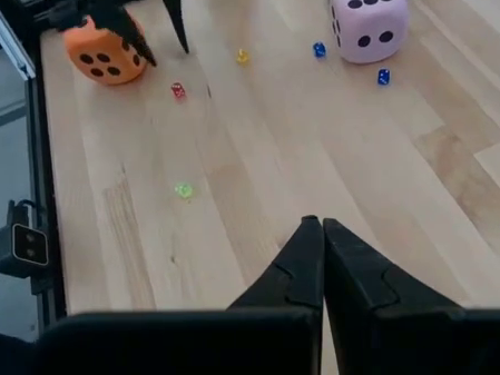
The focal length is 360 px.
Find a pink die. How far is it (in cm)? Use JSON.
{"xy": [370, 8], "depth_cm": 41.5}
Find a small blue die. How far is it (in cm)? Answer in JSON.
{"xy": [384, 73], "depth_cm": 45.2}
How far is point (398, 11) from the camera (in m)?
0.417
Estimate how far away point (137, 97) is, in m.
0.515
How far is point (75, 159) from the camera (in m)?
0.480
